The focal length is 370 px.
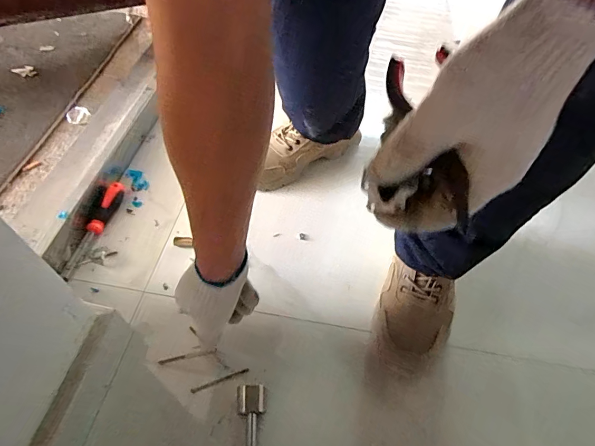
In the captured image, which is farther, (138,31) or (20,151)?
(138,31)

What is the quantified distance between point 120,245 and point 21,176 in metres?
0.33

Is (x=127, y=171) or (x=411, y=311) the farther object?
(x=127, y=171)

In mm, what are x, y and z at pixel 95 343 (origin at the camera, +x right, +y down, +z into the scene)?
(-250, 150, 463)

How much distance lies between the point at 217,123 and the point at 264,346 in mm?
367

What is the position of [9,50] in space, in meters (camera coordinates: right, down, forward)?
(-0.794, -0.476, 1.028)

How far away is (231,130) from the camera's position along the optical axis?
0.983ft

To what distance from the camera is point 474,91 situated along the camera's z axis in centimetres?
20.0

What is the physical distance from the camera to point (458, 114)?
20.5 centimetres

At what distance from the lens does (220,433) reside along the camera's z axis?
0.48m

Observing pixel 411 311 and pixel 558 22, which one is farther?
pixel 411 311

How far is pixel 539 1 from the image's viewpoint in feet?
0.62

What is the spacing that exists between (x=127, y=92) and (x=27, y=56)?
459 millimetres

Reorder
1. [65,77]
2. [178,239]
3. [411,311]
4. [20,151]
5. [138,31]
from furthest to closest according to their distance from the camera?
[138,31]
[65,77]
[20,151]
[178,239]
[411,311]

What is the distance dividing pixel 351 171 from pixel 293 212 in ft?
0.50

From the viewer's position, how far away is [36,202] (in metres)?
0.61

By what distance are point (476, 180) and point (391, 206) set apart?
53mm

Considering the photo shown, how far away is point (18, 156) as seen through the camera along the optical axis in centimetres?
80.5

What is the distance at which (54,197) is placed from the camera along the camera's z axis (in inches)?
24.39

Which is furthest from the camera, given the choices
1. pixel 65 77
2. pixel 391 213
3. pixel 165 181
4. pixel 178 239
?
pixel 65 77

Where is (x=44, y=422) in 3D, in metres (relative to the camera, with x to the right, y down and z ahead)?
(-0.273, 0.215, 0.403)

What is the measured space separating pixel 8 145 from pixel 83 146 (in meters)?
0.25

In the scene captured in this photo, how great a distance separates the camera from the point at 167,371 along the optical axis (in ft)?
1.69
